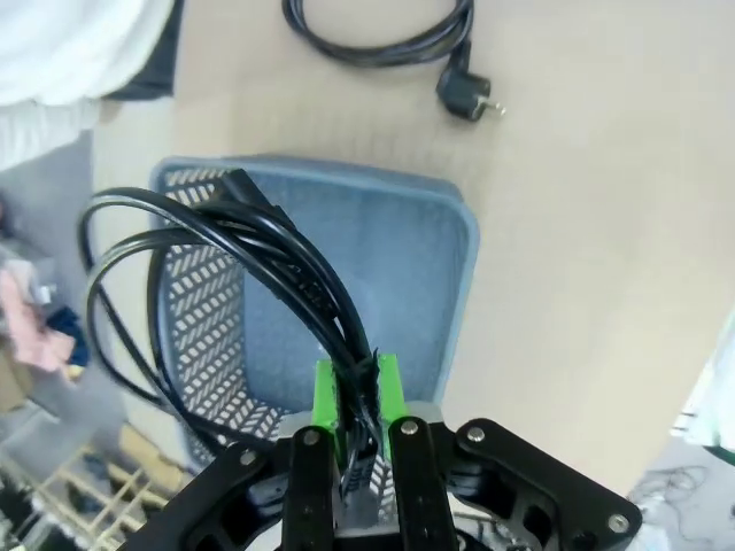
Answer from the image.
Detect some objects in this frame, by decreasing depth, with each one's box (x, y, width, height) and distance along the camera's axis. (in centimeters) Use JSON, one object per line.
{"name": "pink cloth", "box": [0, 270, 75, 102], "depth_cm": 184.7}
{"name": "blue plastic basket", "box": [152, 156, 327, 361], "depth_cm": 36.2}

